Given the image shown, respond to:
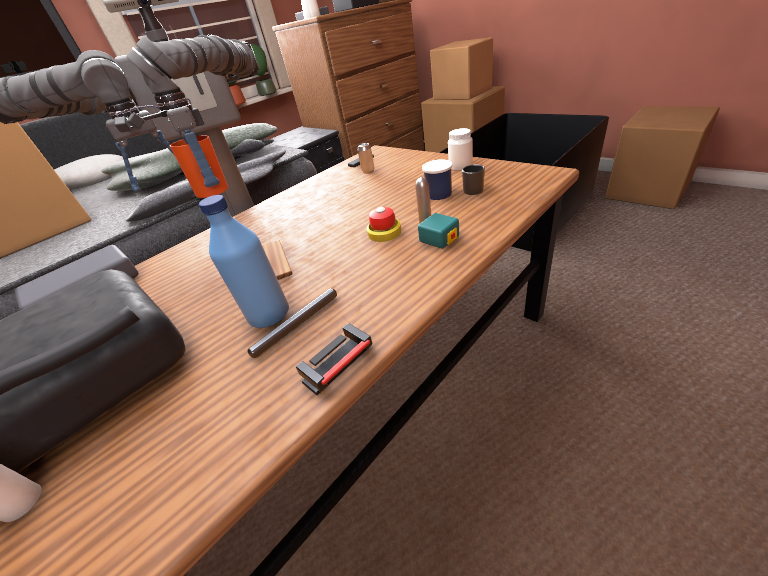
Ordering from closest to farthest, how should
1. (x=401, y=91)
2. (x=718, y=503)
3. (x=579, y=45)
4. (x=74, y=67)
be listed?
(x=74, y=67), (x=718, y=503), (x=579, y=45), (x=401, y=91)

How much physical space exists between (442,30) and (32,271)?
10.989 feet

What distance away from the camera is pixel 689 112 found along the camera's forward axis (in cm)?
213.3

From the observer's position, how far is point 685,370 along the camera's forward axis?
4.465ft

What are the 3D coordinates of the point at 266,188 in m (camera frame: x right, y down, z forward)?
(-0.720, -0.609, 2.137)

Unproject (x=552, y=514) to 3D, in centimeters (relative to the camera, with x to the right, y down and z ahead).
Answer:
(51.8, 69.6, 107.2)

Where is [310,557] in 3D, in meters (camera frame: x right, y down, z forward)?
(-0.230, 0.842, 1.090)

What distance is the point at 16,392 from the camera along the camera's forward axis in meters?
0.610

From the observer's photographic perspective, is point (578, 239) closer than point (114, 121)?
No

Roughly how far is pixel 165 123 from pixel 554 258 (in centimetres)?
198.4

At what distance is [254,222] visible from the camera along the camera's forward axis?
1364 millimetres

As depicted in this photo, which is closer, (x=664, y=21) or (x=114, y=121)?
(x=114, y=121)

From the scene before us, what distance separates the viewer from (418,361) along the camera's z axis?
63.42 inches

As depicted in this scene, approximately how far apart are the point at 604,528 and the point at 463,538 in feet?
1.348

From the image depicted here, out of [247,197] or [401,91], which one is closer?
[247,197]

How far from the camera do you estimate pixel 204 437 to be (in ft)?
2.141

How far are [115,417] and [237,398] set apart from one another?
10.38 inches

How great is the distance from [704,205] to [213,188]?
2.771 metres

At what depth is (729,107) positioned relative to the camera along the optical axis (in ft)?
7.021

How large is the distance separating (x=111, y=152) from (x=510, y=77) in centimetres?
333.8

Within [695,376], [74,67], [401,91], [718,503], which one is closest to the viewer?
[74,67]

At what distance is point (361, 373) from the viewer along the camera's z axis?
707mm

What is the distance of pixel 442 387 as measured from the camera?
1.483 metres
